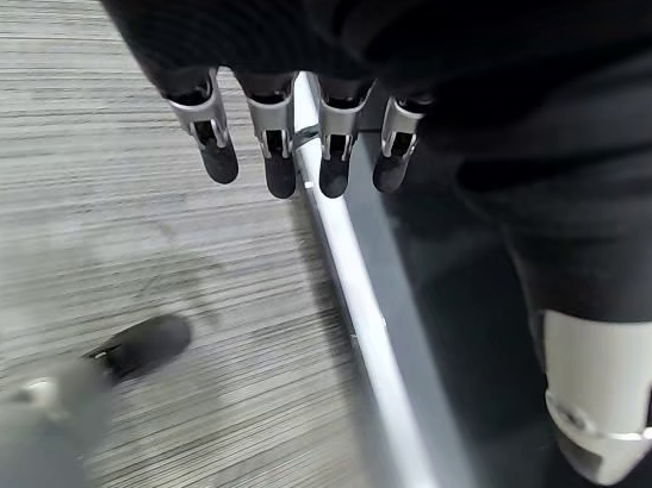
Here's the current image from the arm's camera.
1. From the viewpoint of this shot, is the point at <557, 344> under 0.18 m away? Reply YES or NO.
YES.
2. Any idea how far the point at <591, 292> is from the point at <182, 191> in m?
Around 0.541 m.
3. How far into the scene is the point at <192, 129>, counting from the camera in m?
Around 0.140 m.
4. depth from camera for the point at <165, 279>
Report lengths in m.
Around 0.505 m.
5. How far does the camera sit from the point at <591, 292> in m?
Around 0.062 m.
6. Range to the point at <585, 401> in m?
Around 0.074 m.
